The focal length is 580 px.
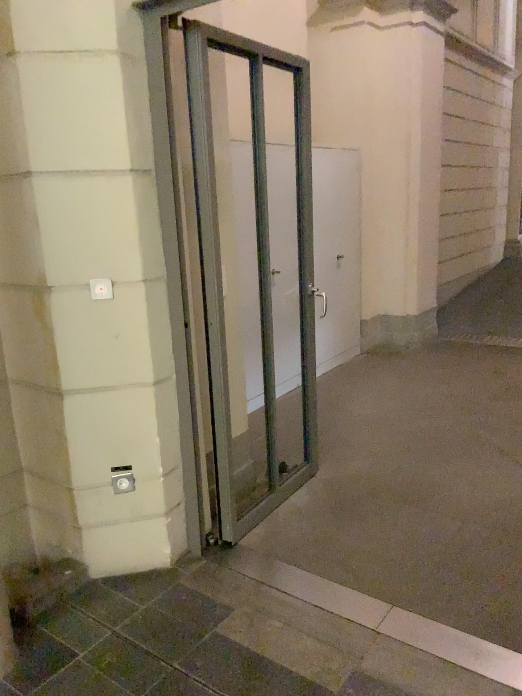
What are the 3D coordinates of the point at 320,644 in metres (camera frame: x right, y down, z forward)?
(0.20, 1.02, 1.99)

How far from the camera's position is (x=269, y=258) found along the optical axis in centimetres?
324

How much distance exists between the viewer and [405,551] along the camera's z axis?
248 cm

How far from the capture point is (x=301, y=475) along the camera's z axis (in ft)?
10.4

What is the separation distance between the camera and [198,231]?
7.36 feet

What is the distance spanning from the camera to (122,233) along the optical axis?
2.12m

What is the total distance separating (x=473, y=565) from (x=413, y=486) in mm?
678

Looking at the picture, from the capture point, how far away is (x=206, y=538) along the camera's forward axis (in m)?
2.55

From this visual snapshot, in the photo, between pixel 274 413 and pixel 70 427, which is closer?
pixel 70 427

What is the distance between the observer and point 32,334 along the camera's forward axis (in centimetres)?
228

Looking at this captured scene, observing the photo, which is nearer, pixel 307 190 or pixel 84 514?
pixel 84 514

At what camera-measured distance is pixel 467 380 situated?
15.1ft

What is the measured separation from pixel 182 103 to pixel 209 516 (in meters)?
1.69

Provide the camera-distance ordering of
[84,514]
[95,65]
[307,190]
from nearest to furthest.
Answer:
[95,65] → [84,514] → [307,190]

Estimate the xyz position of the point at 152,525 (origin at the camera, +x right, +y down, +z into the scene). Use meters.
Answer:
(-0.46, 0.74, 2.41)

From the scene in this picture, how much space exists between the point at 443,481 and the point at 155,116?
2.26m

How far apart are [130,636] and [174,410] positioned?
84cm

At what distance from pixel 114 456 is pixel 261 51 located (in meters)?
1.79

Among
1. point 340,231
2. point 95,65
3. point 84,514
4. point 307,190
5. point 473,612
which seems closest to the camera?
point 95,65

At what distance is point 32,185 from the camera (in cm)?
203

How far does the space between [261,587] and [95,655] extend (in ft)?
2.16

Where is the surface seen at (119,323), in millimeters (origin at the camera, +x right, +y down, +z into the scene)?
(-539, -85, 2195)
